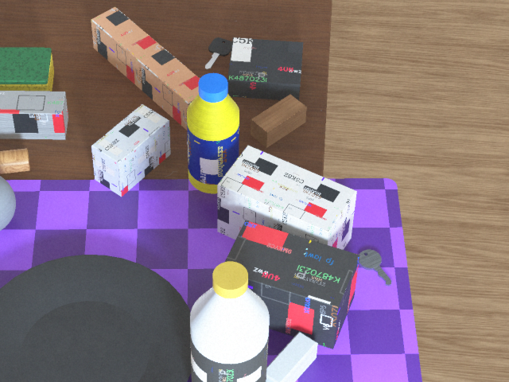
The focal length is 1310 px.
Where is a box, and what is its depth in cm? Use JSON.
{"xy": [265, 68], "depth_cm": 152.2}
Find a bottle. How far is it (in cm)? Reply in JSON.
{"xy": [229, 329], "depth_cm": 112.1}
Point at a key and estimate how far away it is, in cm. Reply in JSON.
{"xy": [373, 264], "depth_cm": 136.6}
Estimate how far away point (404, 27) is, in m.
2.833
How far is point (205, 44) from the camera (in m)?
1.587
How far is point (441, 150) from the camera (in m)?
2.598
